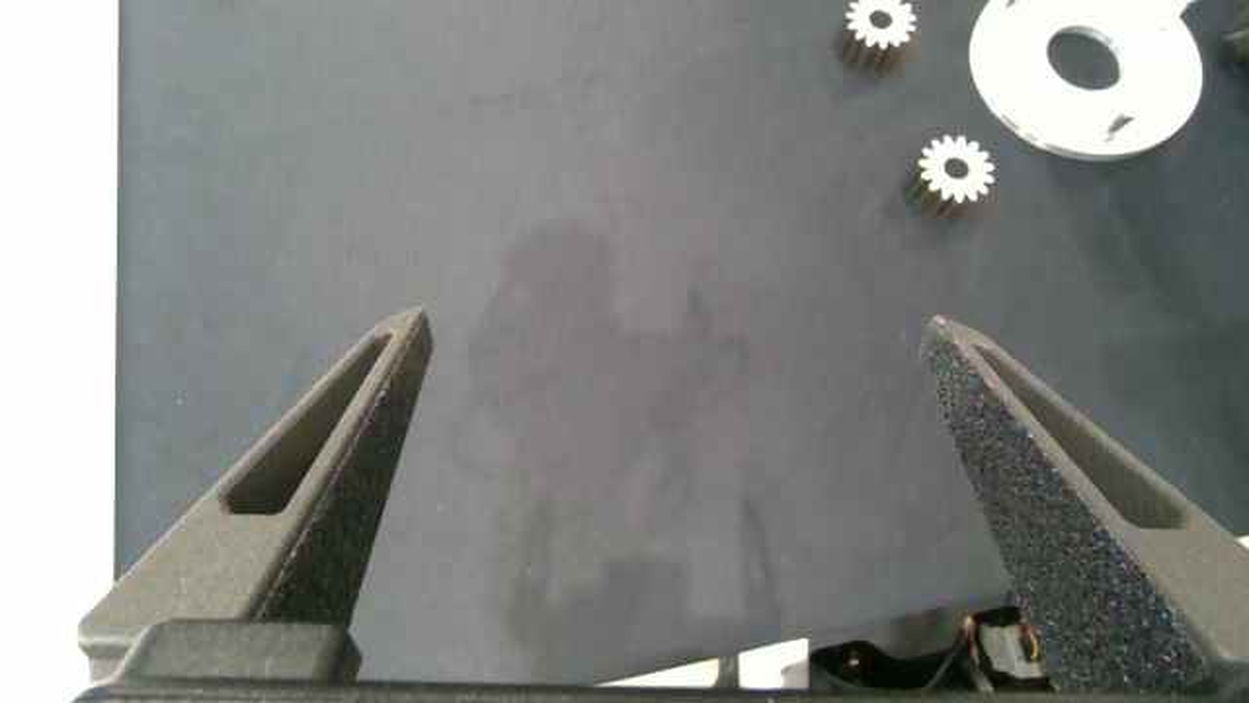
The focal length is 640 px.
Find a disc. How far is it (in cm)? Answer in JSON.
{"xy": [1015, 79], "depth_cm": 39.4}
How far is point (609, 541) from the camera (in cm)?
32.8
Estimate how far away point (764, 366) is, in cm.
35.3
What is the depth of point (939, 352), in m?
0.119
